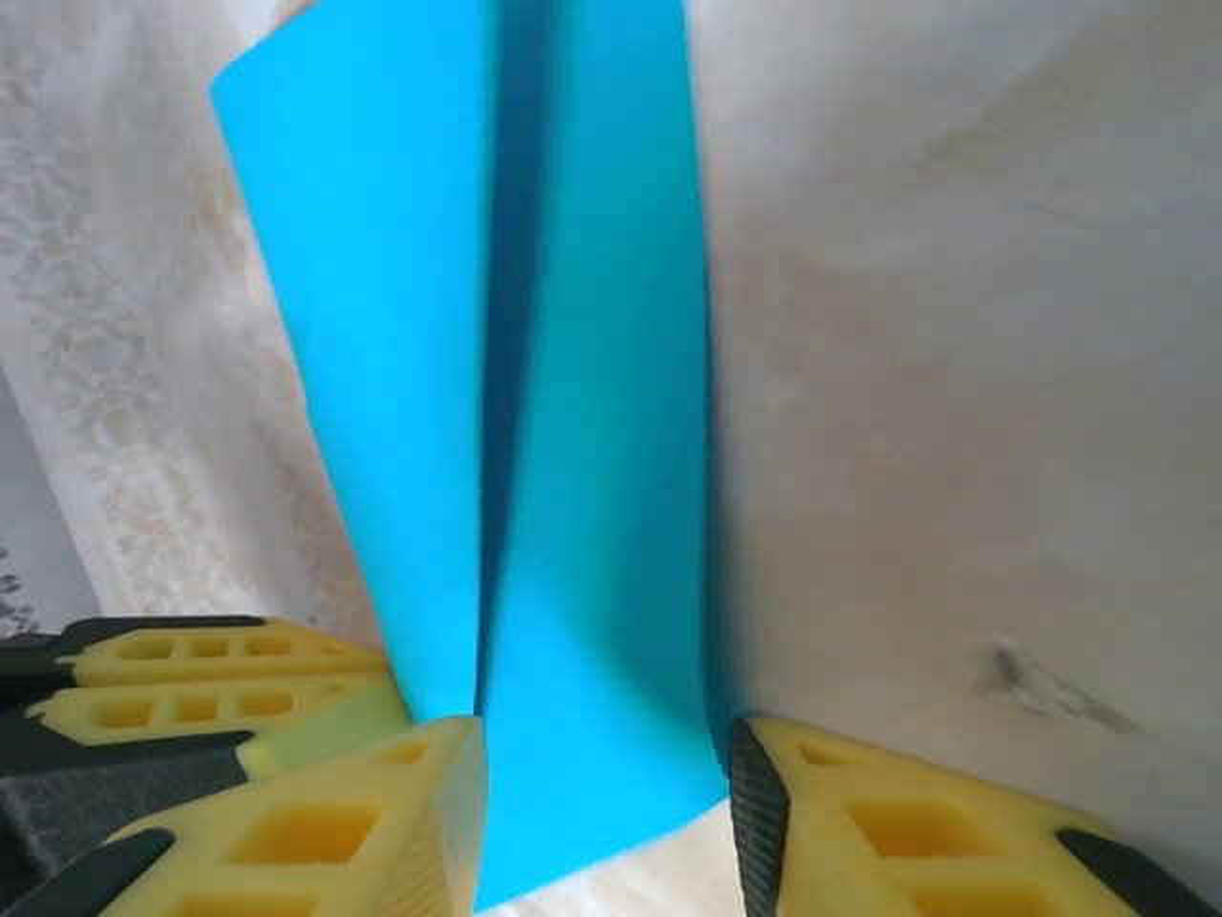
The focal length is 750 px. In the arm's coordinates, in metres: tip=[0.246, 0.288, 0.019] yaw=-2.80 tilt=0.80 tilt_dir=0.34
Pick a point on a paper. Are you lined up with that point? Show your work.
Paper: at (573, 383)
Where the gripper would land if lowered straight down: (661, 715)
Offset right in the image ≈ -0.016 m
Offset up in the image ≈ 0.042 m
Image right, in the arm's axes = (cos(yaw), sin(yaw)) = (cos(-2.80), sin(-2.80)) = (-0.942, -0.335)
Image up, in the arm's axes = (-sin(yaw), cos(yaw)) = (0.335, -0.942)
Move = offset right · image right + offset up · image up = -0.016 · (-0.942, -0.335) + 0.042 · (0.335, -0.942) = (0.029, -0.034) m
New position = tip + move = (0.246, 0.288) + (0.029, -0.034) = (0.275, 0.254) m
Distance to move = √(0.029² + (-0.034)²) = 0.045 m
Lined up (within 0.02 m)? 0.045 ≥ 0.02, so no
